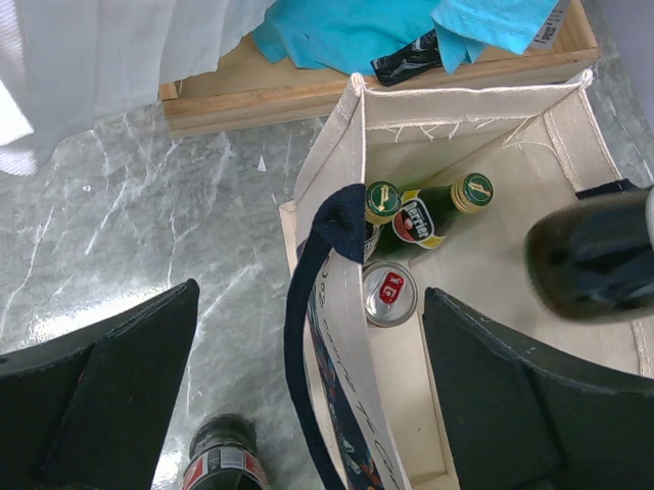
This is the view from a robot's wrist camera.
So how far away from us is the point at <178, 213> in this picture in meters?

Estimated at 0.414 m.

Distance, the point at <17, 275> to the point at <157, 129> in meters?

approx 0.195 m

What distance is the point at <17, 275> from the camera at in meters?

It's about 0.368 m away.

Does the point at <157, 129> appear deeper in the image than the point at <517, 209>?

Yes

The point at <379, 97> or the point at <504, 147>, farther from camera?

I'd go with the point at <504, 147>.

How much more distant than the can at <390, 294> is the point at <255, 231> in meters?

The point at <255, 231> is 0.118 m farther back.

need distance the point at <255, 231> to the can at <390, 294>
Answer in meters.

They're about 0.181 m apart.

